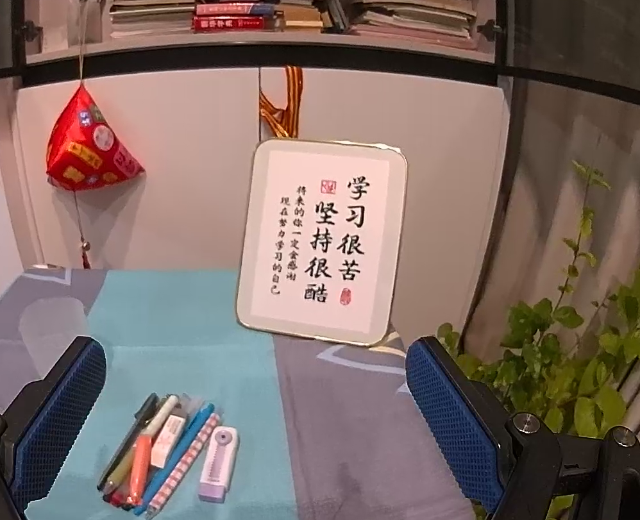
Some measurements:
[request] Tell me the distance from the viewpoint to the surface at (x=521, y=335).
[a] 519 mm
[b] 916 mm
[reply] a
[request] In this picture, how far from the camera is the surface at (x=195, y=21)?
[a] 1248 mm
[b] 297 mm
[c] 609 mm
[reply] c
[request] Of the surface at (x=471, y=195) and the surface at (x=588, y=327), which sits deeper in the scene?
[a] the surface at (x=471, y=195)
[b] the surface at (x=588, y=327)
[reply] a
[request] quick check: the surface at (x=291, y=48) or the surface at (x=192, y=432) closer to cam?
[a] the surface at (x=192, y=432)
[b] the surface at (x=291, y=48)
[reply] a
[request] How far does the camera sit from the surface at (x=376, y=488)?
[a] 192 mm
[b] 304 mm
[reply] b
